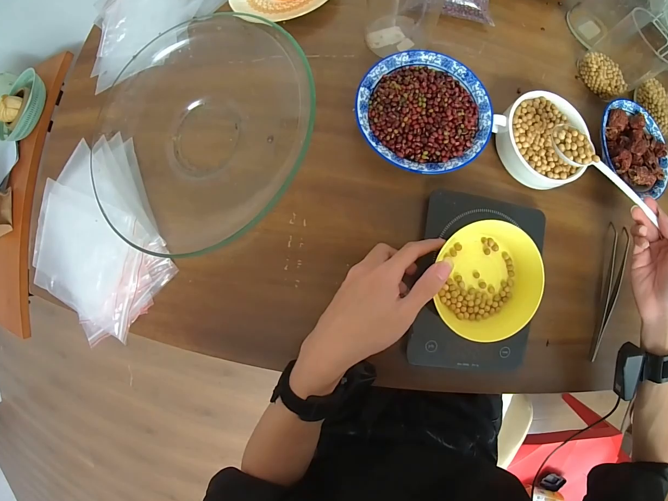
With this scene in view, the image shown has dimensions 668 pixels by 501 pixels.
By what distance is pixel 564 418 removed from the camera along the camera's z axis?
1.000 meters

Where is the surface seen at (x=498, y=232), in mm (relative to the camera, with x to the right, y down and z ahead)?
(174, -19, 326)

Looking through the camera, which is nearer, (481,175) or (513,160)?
(513,160)

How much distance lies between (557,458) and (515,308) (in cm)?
70.4

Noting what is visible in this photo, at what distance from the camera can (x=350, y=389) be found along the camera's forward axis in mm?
310

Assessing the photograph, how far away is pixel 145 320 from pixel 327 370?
274 mm

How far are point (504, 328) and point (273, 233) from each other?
26.7 cm

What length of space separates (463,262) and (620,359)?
21.9 cm

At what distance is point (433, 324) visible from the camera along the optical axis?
13.30 inches

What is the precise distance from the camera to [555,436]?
21.57 inches

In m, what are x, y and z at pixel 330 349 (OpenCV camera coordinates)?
(-0.004, 0.080, 0.266)

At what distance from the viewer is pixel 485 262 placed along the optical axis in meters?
0.330

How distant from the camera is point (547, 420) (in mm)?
1021

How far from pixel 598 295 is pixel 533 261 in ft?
0.544

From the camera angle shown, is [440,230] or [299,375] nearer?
[299,375]

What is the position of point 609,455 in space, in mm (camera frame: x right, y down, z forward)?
(740, 584, 559)

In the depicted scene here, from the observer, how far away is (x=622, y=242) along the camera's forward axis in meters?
0.322

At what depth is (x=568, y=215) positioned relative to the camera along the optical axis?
0.340 m

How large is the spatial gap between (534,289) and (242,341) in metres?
0.326

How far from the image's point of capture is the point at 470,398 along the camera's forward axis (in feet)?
1.373

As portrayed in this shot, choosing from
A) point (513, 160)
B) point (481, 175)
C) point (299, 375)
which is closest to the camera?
point (299, 375)

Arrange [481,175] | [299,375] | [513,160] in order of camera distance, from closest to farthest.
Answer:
[299,375]
[513,160]
[481,175]
